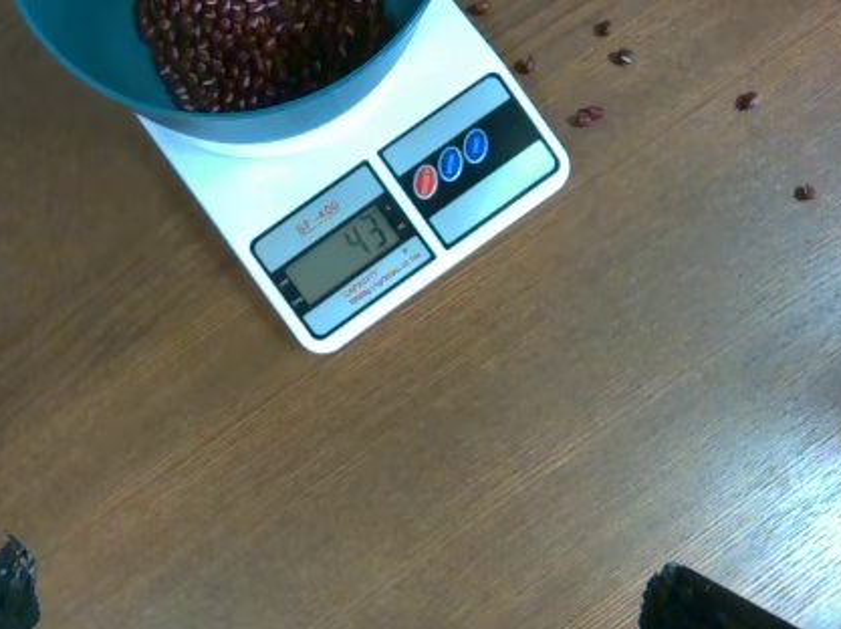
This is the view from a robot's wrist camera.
Q: What's the offset between my fingertips and the scale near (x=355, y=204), per axis of my own frame?
A: The fingertips need to go 0.1 inches to the right, 0.2 inches up and 9.2 inches forward.
